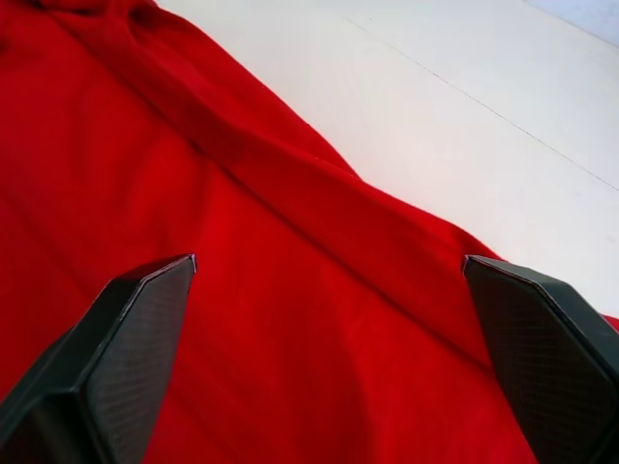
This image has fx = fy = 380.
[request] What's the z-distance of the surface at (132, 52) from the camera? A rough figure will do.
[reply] roughly 9 inches
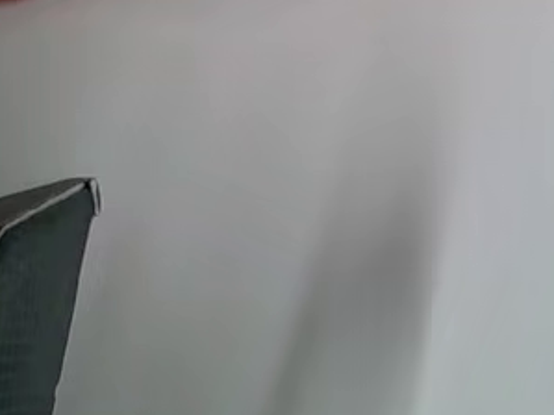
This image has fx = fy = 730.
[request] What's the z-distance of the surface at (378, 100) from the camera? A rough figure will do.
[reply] roughly 5 inches
